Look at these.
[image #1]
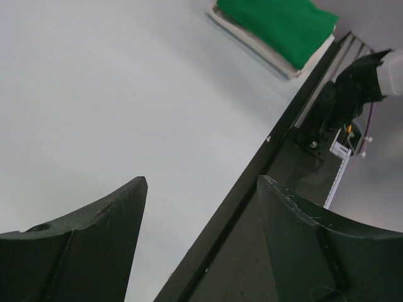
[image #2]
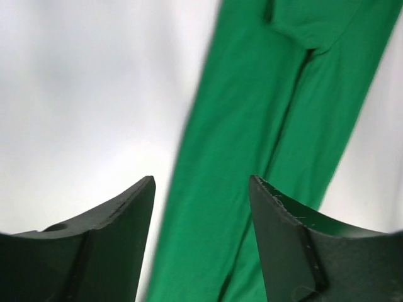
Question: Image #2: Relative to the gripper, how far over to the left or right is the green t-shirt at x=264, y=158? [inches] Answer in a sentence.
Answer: The horizontal offset in the image from the tool tip to the green t-shirt at x=264, y=158 is 2.9in right.

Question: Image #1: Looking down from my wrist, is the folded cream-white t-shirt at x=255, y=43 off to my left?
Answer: Nope.

